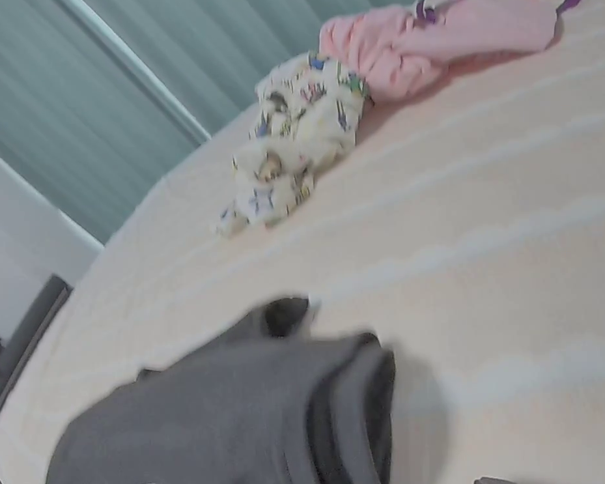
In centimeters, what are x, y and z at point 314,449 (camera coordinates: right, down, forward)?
(0.4, 6.9, 9.9)

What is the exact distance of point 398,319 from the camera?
162 mm

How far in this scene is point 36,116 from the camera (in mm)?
1917

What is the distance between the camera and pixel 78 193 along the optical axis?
234.4 cm

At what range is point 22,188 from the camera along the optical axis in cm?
229.4

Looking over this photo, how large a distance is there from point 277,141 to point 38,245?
9.298 ft

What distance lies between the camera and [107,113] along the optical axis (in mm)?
1859

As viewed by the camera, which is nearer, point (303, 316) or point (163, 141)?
point (303, 316)

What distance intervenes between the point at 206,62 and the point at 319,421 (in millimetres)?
1840

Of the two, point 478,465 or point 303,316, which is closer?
point 478,465

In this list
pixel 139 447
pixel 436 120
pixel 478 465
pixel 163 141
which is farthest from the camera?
pixel 163 141

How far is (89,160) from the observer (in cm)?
212.1

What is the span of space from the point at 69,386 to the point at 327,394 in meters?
0.575

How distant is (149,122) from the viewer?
1.873m

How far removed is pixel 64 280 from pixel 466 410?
300.6cm

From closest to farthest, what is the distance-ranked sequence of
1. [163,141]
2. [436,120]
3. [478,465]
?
[478,465], [436,120], [163,141]

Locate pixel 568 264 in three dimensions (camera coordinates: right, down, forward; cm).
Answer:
(11.5, 0.4, 12.4)

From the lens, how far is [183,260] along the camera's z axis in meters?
0.464

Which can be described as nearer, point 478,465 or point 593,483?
point 593,483

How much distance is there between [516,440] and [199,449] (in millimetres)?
130

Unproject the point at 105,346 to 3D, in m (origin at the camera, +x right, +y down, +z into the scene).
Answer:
(-0.308, 0.148, 0.461)

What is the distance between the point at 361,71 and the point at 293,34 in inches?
52.40

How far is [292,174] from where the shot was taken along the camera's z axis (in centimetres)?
34.4
